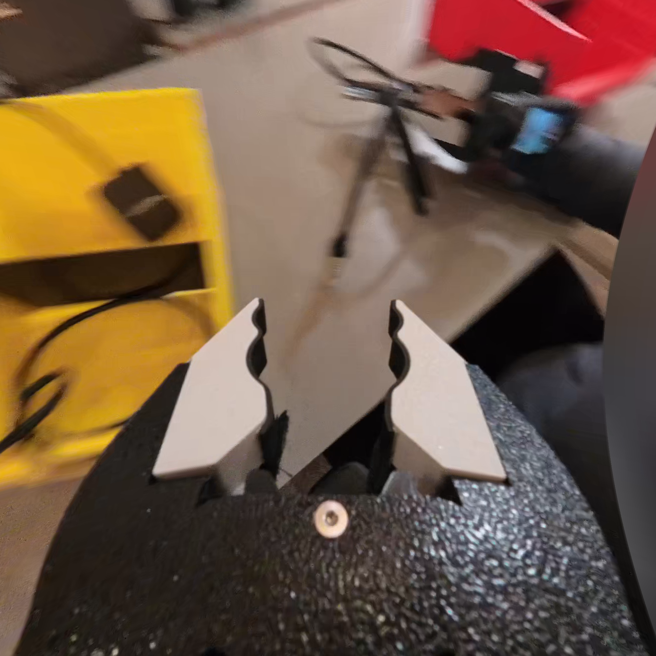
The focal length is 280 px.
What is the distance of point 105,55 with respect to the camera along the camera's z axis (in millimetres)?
438

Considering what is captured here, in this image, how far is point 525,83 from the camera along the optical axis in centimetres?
27.1

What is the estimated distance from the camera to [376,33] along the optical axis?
482mm

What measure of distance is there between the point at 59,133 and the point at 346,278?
294mm

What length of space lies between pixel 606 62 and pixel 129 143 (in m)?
0.692

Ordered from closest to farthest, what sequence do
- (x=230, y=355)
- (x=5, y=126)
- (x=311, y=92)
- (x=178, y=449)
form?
(x=178, y=449)
(x=230, y=355)
(x=5, y=126)
(x=311, y=92)

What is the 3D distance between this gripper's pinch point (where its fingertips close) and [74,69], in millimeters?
625

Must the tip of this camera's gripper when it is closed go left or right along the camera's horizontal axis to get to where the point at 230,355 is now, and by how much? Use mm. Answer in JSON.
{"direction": "left", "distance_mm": 34}

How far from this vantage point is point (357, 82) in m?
0.390

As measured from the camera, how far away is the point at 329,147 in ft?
1.234

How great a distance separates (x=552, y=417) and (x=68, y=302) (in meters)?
0.489

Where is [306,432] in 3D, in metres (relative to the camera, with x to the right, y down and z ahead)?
(-0.019, 0.092, 0.244)

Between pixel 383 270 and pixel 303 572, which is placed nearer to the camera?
pixel 303 572

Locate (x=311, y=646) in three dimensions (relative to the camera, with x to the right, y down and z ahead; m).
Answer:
(-0.002, 0.043, 0.037)

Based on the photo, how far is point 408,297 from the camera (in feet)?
0.978

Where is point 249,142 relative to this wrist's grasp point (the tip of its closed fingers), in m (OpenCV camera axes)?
(-0.106, -0.234, 0.218)

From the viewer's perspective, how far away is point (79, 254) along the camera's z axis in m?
0.205

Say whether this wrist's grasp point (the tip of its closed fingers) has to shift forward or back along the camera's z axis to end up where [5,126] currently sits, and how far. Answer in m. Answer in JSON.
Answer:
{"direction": "forward", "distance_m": 0.083}

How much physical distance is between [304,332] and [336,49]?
0.503m

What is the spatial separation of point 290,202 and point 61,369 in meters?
0.286

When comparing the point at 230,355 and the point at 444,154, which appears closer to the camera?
the point at 230,355

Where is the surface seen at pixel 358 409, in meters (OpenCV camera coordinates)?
(0.028, 0.075, 0.253)

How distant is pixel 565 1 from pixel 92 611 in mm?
756

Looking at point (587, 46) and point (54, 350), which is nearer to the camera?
point (54, 350)

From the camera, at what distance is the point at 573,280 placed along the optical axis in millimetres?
456

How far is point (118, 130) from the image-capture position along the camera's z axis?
25.6cm

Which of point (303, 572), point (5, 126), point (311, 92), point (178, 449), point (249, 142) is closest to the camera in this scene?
point (303, 572)
